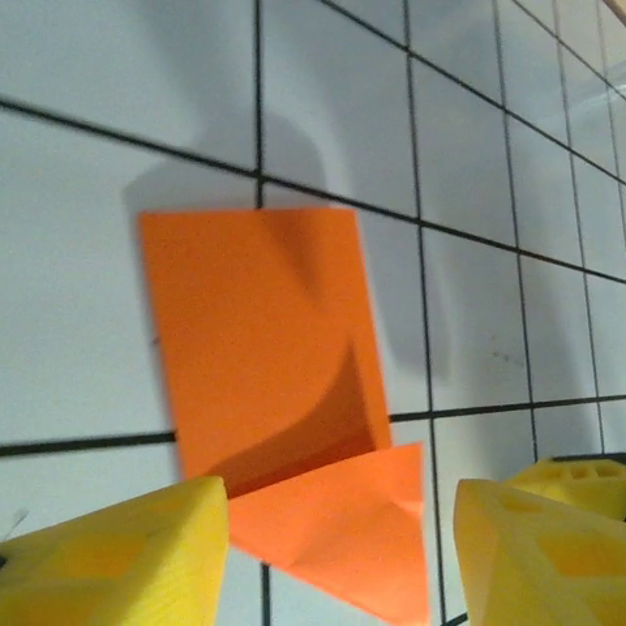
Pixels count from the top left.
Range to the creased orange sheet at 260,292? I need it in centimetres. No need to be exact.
20 cm
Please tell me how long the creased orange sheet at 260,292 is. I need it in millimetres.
149 mm
